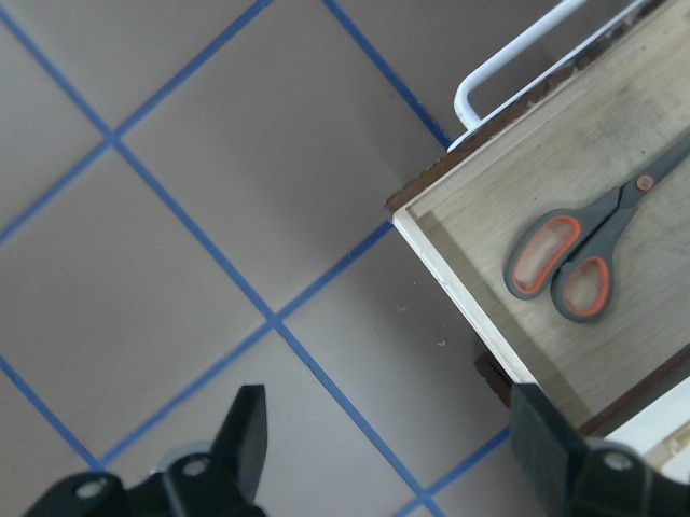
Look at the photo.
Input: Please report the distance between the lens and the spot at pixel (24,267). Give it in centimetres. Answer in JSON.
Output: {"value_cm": 50.4}
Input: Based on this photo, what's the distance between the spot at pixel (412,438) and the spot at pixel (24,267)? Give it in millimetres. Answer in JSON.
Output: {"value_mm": 427}
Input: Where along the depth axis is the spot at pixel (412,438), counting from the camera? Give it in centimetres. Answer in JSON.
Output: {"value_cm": 49.5}
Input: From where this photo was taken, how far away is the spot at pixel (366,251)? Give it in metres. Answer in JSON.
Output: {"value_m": 0.490}
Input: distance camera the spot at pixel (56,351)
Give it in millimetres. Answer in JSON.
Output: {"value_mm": 504}
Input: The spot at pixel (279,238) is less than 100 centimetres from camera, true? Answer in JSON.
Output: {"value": true}
